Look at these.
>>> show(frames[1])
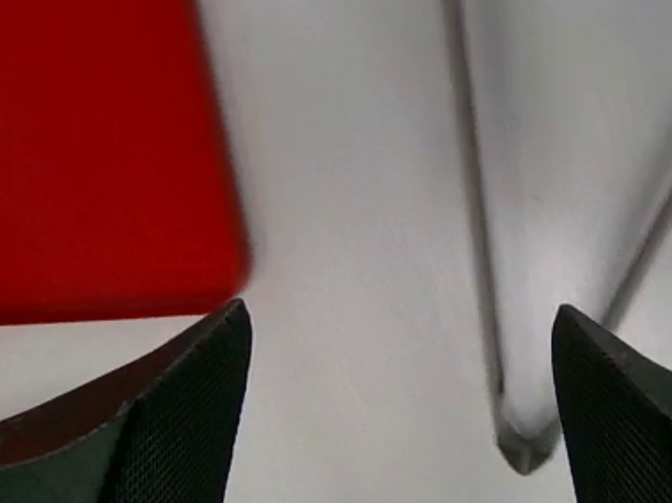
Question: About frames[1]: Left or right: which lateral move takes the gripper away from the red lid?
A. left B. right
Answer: B

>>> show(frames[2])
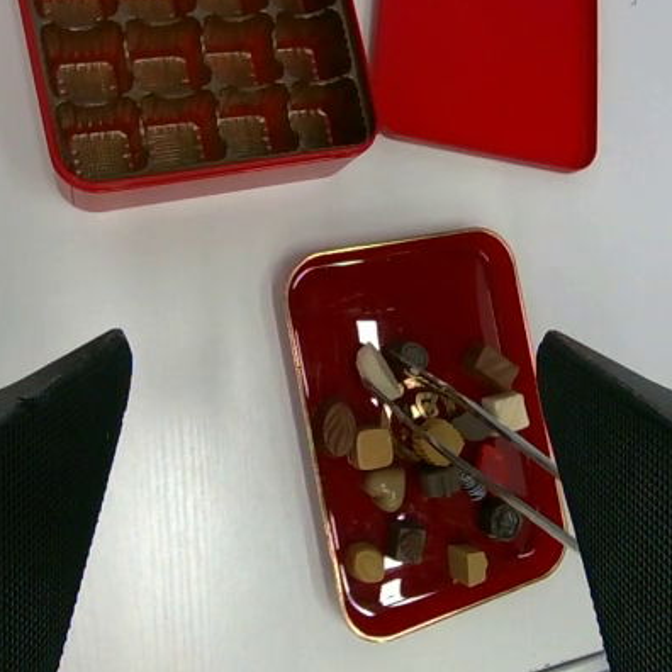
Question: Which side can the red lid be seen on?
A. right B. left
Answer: A

